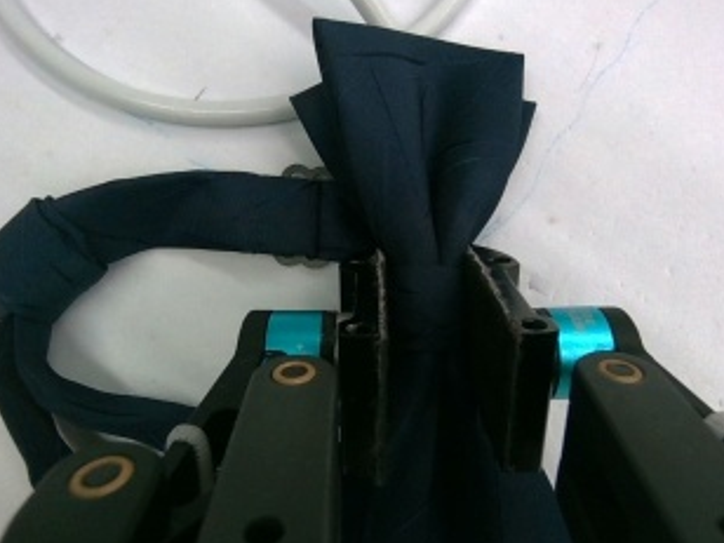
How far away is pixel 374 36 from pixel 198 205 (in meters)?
0.05

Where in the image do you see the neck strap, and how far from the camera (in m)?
(142, 212), 0.112 m

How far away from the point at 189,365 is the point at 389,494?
52mm

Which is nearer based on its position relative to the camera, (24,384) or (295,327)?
(295,327)

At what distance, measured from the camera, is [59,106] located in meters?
0.12

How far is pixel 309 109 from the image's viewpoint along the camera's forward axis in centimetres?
10.1

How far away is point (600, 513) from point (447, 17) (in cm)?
11.0

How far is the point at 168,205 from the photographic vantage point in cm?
10.8

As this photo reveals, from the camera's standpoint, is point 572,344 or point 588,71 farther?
point 588,71

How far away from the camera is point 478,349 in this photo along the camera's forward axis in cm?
8.5

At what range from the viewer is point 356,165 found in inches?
3.57

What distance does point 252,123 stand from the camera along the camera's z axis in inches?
4.72

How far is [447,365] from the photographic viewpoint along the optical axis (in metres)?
0.09

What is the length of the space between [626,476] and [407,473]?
1.58 inches

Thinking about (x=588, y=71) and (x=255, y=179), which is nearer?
(x=255, y=179)

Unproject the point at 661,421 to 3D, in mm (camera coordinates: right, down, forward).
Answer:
(35, 17, 58)

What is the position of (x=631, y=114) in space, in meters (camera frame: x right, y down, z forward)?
(0.064, -0.037, 0.120)

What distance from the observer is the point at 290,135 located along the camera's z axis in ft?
0.40

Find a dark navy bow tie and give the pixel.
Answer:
(419, 121)
